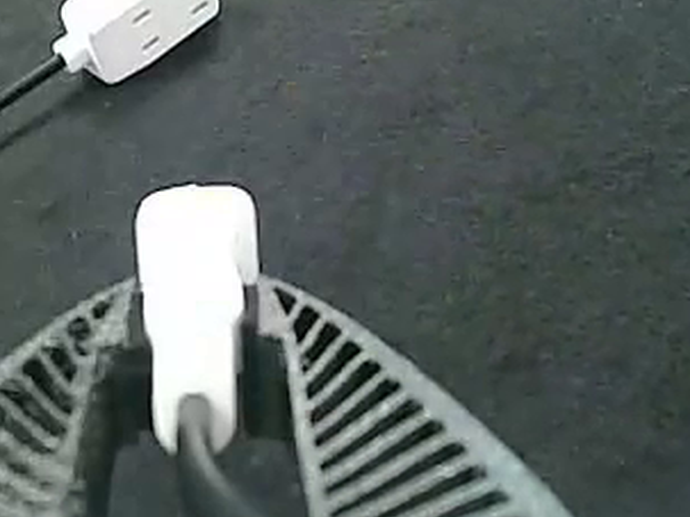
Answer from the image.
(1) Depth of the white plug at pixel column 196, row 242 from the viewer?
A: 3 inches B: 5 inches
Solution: B
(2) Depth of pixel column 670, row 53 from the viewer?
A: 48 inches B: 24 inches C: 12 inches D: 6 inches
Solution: C
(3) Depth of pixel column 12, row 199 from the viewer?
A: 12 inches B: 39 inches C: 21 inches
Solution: A
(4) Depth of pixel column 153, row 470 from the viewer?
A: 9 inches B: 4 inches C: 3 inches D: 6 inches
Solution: A
